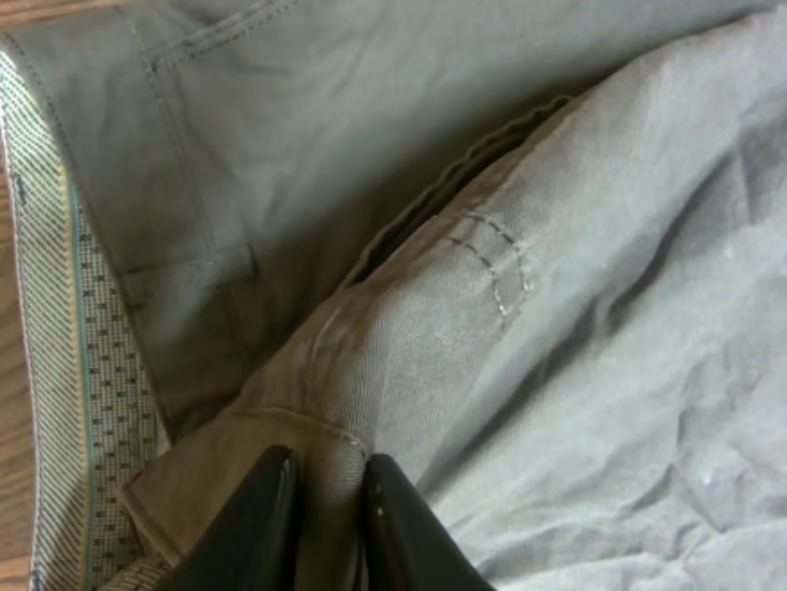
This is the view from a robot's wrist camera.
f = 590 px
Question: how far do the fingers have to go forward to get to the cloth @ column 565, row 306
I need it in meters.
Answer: around 0.114 meters

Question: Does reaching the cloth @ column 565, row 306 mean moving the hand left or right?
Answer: right

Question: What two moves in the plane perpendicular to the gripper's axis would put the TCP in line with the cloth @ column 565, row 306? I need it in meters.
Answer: right: 0.085 meters and down: 0.033 meters

